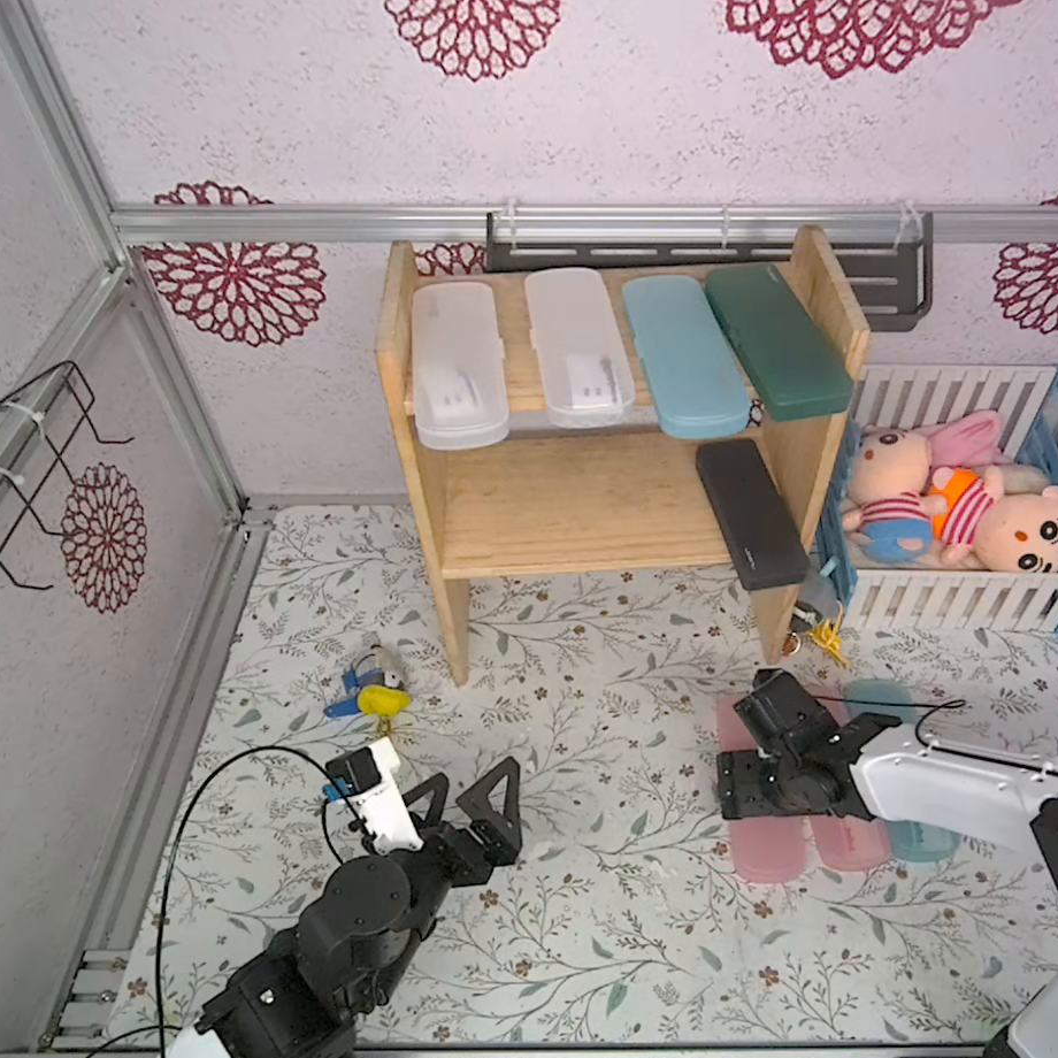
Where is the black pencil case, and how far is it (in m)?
(759, 535), 0.890 m
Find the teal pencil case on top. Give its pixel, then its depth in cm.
(697, 382), 70.8 cm
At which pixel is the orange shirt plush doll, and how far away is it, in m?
(975, 521), 1.052 m
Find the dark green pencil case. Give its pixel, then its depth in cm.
(795, 374), 72.0 cm
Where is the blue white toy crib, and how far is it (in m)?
(1049, 430), 1.178 m
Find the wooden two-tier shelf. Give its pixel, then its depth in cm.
(817, 271), 78.5 cm
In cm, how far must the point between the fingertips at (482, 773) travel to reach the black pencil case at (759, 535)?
37.0
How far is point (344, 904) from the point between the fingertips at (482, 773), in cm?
21.6
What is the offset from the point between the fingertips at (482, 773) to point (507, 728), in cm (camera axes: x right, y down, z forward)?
-0.3, 0.1, 23.7
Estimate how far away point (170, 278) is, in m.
1.010
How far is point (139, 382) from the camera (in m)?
1.062
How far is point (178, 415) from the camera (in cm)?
113.3
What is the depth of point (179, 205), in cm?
94.5
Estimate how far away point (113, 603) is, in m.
0.995
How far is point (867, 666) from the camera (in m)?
1.063
